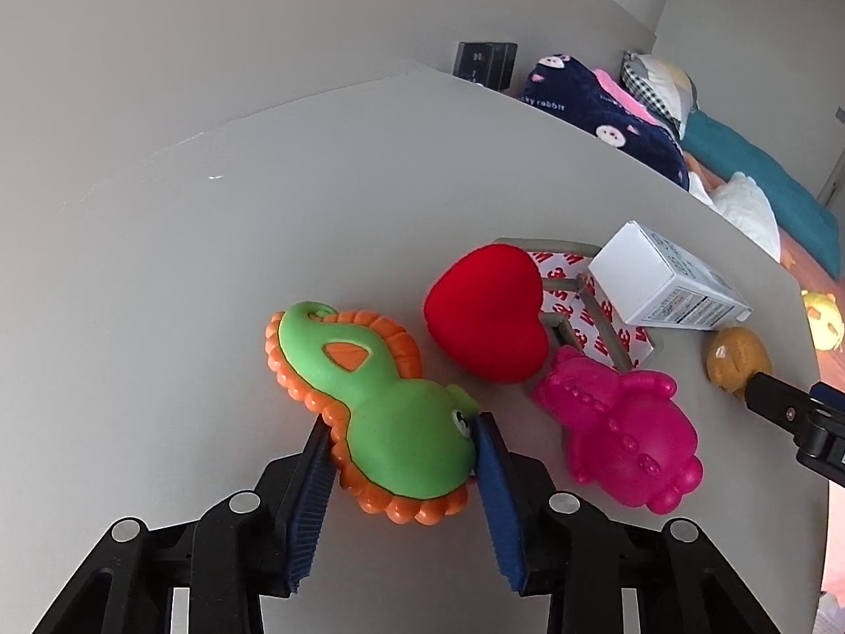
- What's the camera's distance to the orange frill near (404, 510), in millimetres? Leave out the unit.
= 96
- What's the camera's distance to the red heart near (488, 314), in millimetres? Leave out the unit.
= 131
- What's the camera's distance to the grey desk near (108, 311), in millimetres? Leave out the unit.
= 142
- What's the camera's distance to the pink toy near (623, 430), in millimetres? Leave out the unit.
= 107
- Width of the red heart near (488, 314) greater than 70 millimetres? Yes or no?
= no
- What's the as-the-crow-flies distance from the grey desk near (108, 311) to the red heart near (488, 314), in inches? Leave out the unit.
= 6.2
